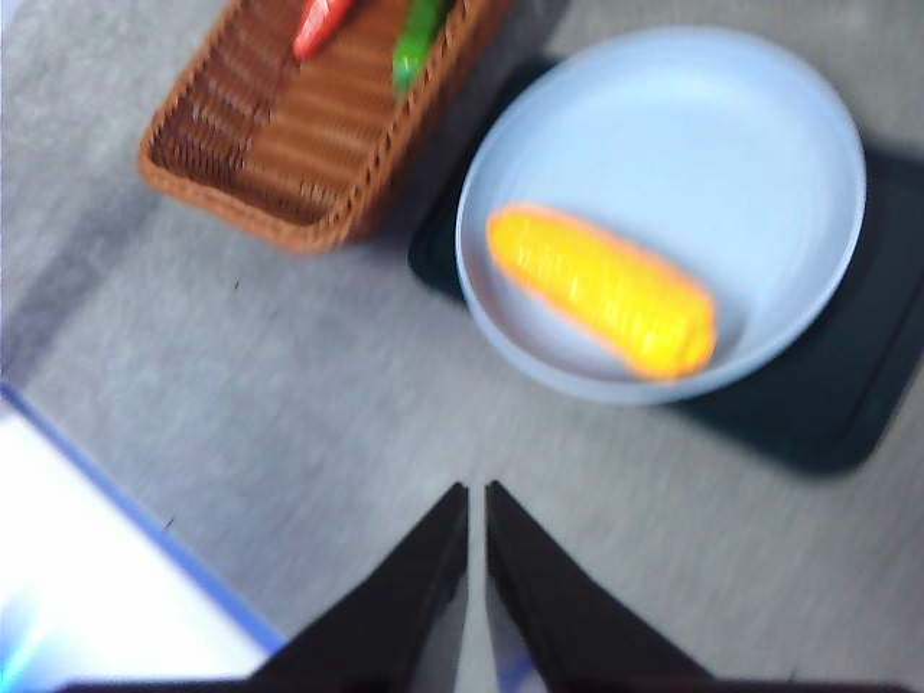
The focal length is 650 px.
**Question:** In a horizontally flipped print of this photo, which half, right or left, should you tell a friend to check for the corn?
**Answer:** left

**Question:** Is a rightward sweep from the image centre the one that risks meeting the light-blue plate at (693,130)?
**Answer:** yes

**Question:** Were the photo reflected across its horizontal midline, where would the wicker basket at (275,145) end up, right or left?
**Answer:** left

